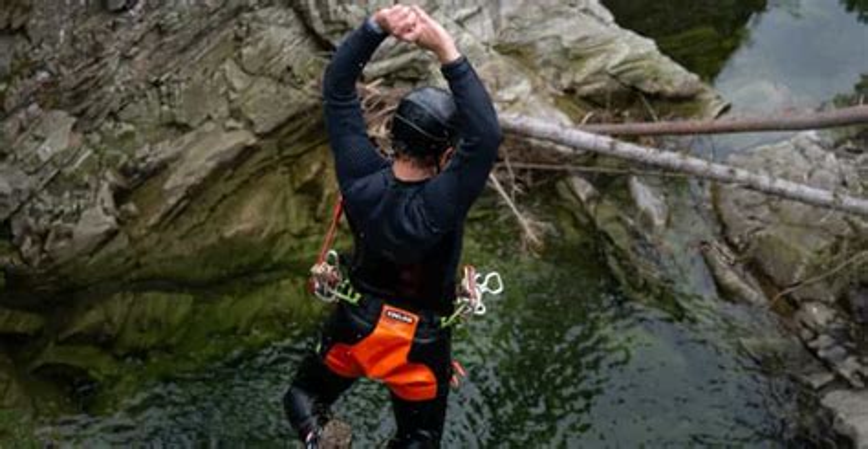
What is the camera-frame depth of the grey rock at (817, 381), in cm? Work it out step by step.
Edge pixels: (801, 381), (835, 376)
True size across the view ≈ 27.4 cm
Size in pixels = √((835 - 801)² + (381 - 376)²) = 34 px
Focal length ≈ 1000 px
Distance from the camera = focal length × true size / size in pixels = 1000 × 27.4 / 34 = 805.9 cm
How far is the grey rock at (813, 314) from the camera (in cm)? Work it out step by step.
Edge pixels: (800, 304), (833, 321)
True size across the view ≈ 31.8 cm
Size in pixels = √((833 - 800)² + (321 - 304)²) = 37 px
Distance from the camera = focal length × true size / size in pixels = 1000 × 31.8 / 37 = 859.5 cm
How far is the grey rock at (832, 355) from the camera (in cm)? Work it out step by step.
Edge pixels: (819, 357), (846, 350)
True size across the view ≈ 22.1 cm
Size in pixels = √((846 - 819)² + (357 - 350)²) = 28 px
Distance from the camera = focal length × true size / size in pixels = 1000 × 22.1 / 28 = 789.3 cm
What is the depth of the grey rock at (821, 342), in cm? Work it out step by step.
Edge pixels: (807, 345), (835, 339)
True size across the view ≈ 23.3 cm
Size in pixels = √((835 - 807)² + (345 - 339)²) = 29 px
Distance from the camera = focal length × true size / size in pixels = 1000 × 23.3 / 29 = 803.4 cm
